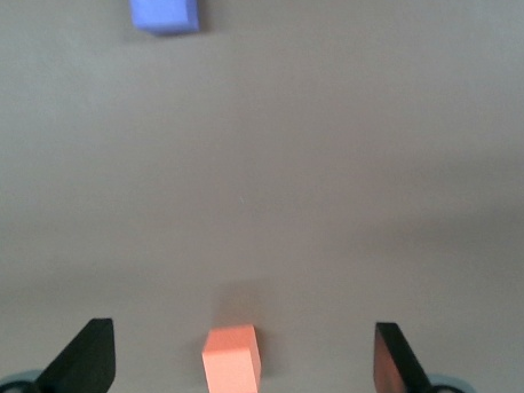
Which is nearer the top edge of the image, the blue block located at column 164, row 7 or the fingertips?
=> The blue block located at column 164, row 7
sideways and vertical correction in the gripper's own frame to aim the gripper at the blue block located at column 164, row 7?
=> Left 10.7 centimetres, up 19.5 centimetres
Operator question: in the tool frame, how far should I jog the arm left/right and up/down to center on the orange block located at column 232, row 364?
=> Left 4.1 centimetres, down 22.8 centimetres
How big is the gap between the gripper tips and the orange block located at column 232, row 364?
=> Roughly 43.1 centimetres
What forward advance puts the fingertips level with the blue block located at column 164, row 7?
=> Roughly 33.4 centimetres
